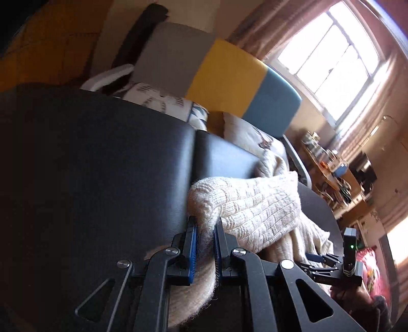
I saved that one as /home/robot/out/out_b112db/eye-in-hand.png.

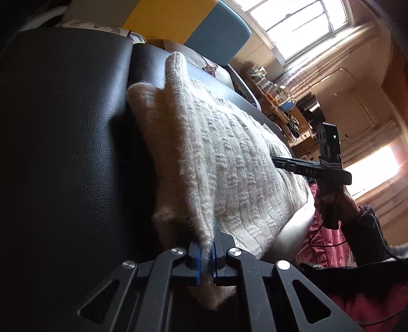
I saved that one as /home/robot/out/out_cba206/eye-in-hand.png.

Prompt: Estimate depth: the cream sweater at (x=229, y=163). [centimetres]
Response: 16.2 cm.

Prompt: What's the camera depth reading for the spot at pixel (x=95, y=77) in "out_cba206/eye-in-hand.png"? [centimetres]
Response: 13.3 cm.

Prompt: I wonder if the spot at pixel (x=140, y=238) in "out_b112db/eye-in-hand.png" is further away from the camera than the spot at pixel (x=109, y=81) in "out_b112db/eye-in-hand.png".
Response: No.

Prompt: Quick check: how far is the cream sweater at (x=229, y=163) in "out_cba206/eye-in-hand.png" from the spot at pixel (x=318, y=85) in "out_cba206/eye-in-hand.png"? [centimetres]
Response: 261.9 cm.

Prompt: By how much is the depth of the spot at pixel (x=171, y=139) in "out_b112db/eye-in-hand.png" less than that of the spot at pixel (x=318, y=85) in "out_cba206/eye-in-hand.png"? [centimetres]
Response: 120.1 cm.

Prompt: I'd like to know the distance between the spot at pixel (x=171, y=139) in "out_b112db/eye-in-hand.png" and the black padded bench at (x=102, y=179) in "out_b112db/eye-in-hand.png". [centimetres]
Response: 20.2 cm.

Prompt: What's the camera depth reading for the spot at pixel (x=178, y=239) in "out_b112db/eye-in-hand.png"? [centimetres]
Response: 9.3 cm.

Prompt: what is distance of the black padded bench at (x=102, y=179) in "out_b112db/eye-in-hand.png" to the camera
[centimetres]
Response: 21.2 cm.

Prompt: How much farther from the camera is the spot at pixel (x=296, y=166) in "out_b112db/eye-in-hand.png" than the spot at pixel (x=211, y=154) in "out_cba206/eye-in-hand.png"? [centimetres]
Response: 72.8 cm.

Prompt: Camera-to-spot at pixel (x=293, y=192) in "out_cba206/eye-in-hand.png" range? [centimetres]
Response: 28.3 cm.

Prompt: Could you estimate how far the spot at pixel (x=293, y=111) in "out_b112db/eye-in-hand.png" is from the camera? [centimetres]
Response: 94.5 cm.

